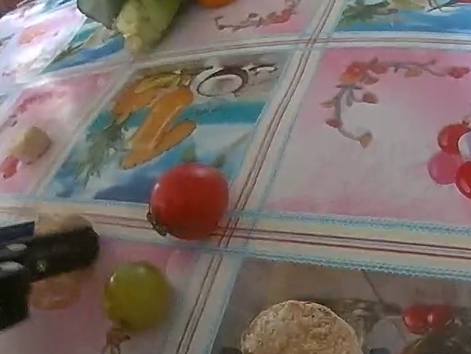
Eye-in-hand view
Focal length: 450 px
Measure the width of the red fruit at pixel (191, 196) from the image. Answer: Somewhere near 0.031 meters.
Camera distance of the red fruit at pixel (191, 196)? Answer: It's about 0.170 meters away.
